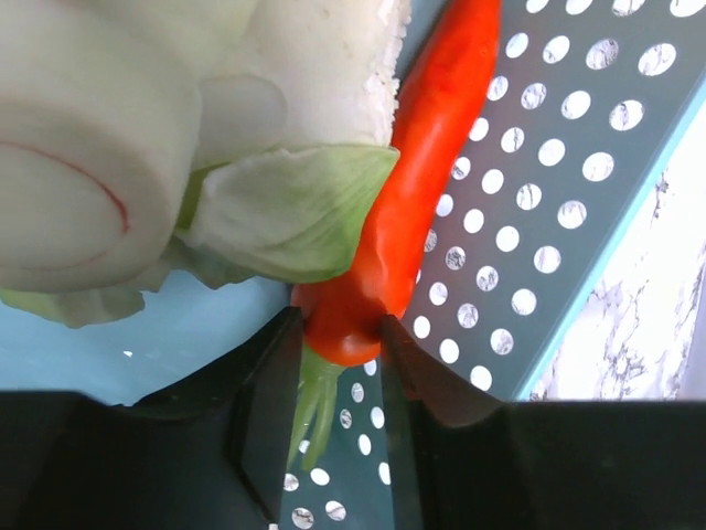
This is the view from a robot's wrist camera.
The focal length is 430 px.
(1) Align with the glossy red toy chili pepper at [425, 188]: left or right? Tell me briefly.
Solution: Right, that's it.
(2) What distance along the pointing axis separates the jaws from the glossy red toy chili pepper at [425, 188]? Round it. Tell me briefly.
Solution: 3 centimeters forward.
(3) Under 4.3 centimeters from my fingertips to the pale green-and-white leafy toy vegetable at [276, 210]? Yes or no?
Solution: no
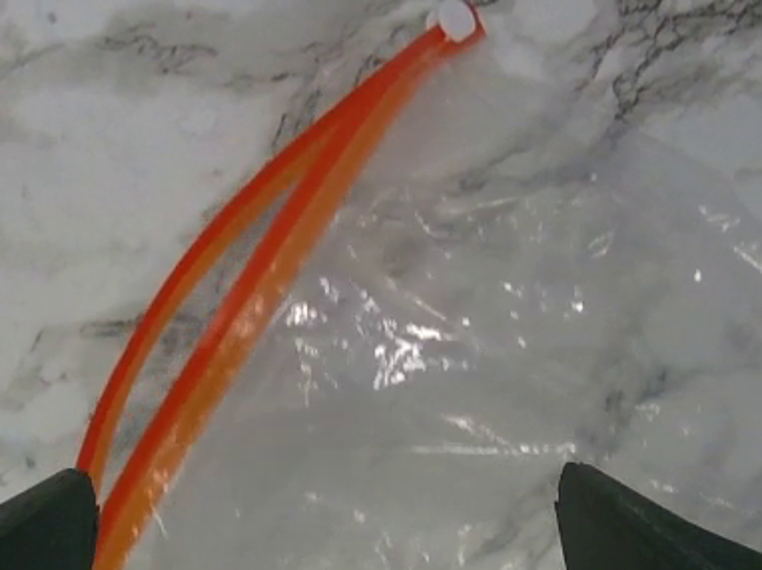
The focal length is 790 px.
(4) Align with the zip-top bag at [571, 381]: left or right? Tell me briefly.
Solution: Right, that's it.
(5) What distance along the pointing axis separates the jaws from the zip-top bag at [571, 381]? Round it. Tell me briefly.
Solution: 11 centimeters forward.
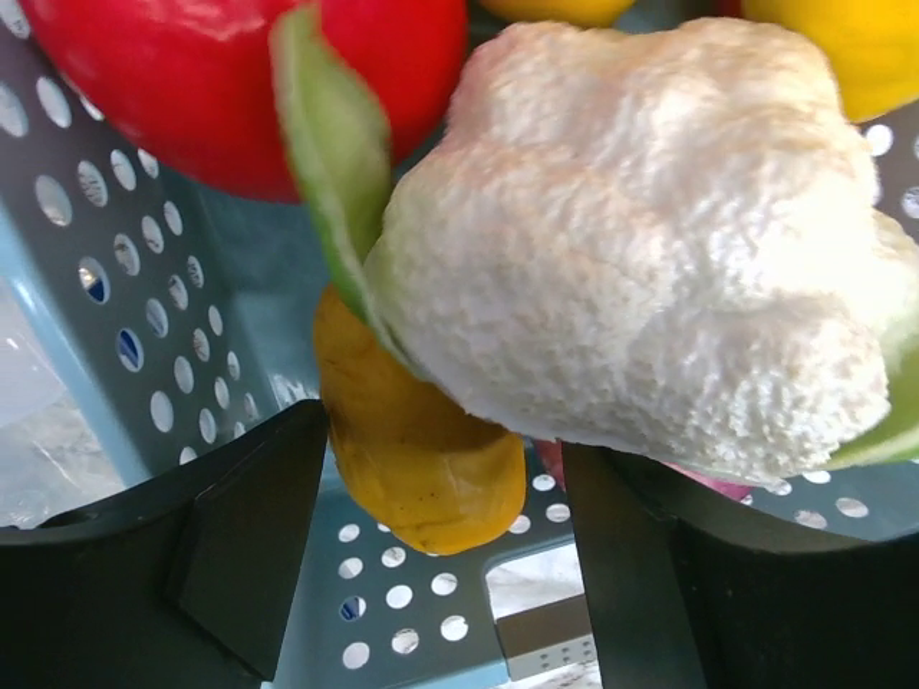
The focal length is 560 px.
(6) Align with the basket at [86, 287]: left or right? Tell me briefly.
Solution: Left, that's it.
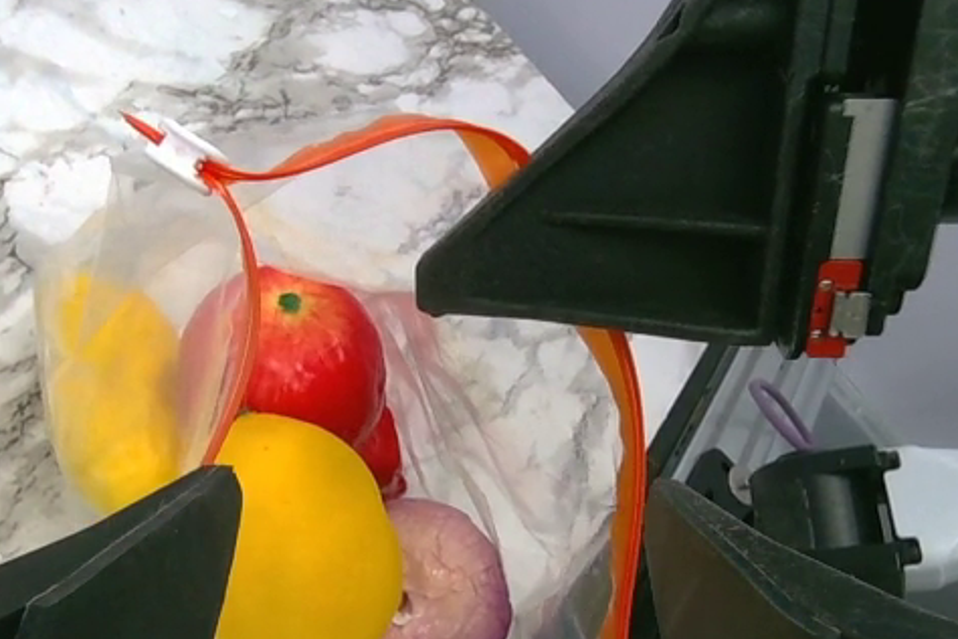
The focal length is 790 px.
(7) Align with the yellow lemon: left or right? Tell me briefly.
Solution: Left, that's it.
